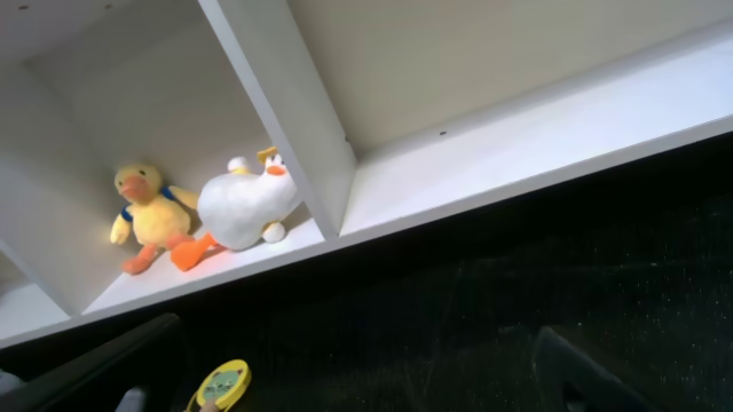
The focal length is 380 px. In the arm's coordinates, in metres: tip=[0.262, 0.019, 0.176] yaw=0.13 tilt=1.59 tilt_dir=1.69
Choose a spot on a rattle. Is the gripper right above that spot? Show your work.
Rattle: pixel (222, 385)
Spot straight below the gripper: below the image
Gap right in the image: about -0.210 m
Gap up in the image: about 0.151 m
Image right, in the arm's axes = (cos(yaw), sin(yaw)) = (cos(0.13), sin(0.13)) = (0.992, 0.130)
Image up, in the arm's axes = (-sin(yaw), cos(yaw)) = (-0.130, 0.992)
Move = gap right * image right + gap up * image up = -0.210 * (0.992, 0.130) + 0.151 * (-0.130, 0.992) = (-0.228, 0.122) m
Target = tip + move = (0.262, 0.019) + (-0.228, 0.122) = (0.034, 0.141) m
Length of the move = sqrt((-0.228)^2 + 0.122^2) = 0.259 m
Lined up (within 0.02 m)? 0.259 >= 0.02, so no
